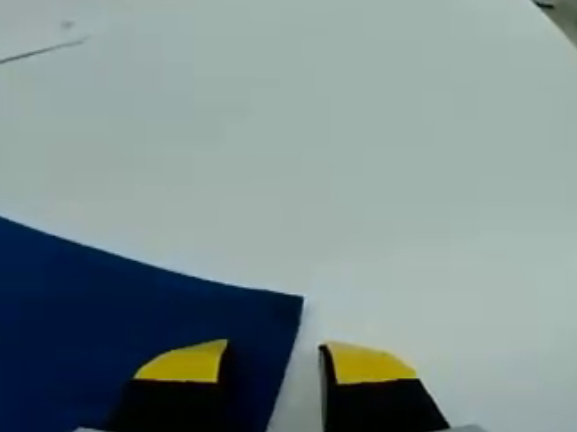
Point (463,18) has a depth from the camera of 24.3 cm.
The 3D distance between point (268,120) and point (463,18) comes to 19.0 cm.
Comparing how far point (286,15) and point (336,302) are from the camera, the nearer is point (336,302).
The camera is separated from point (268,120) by 18.4 cm.
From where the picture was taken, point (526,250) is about 13.2 cm away.
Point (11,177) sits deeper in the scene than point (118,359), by 5.9 cm.
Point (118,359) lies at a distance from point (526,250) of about 16.0 cm.
